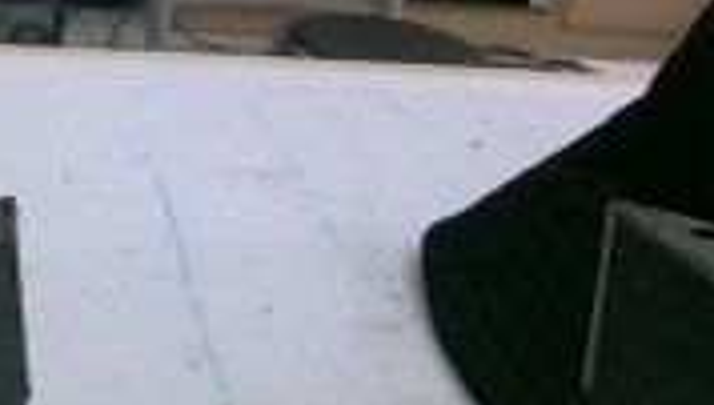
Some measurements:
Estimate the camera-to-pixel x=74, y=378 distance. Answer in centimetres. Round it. About 21 centimetres
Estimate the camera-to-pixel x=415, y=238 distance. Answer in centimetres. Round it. About 30 centimetres
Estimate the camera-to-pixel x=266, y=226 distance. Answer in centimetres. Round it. About 29 centimetres
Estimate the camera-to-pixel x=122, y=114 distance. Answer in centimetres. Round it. About 36 centimetres
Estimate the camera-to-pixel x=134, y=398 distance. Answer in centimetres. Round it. About 20 centimetres
